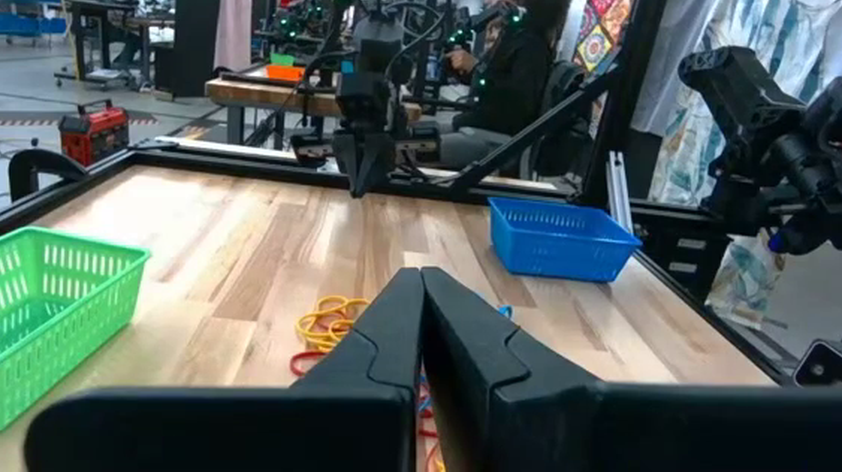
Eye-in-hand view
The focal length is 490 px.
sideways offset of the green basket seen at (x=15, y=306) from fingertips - 29.5 centimeters left.
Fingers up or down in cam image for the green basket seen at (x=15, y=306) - Down.
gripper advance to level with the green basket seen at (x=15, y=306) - 22.7 centimeters.
